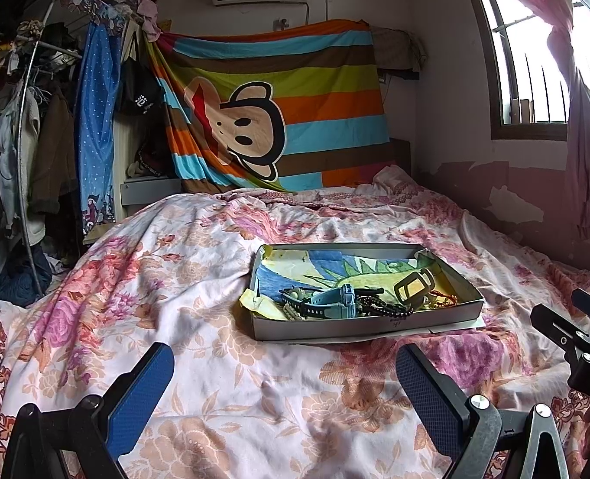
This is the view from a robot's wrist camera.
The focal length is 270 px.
I want to know how far the floral bedspread at pixel column 160, row 315 is from the camera. I need it in centimeters.
28 cm
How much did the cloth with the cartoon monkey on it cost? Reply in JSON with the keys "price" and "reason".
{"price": null, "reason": "The photo doesn't show what the cloth cost."}
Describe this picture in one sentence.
A shallow tray of small items, including straps and chains, sits on a flower-patterned bed in a room with hanging clothes, a striped monkey cloth and a window, with dark gripper fingers in the foreground.
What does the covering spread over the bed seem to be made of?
It seems to be made of soft woven fabric.
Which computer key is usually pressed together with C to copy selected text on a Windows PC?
The Ctrl key
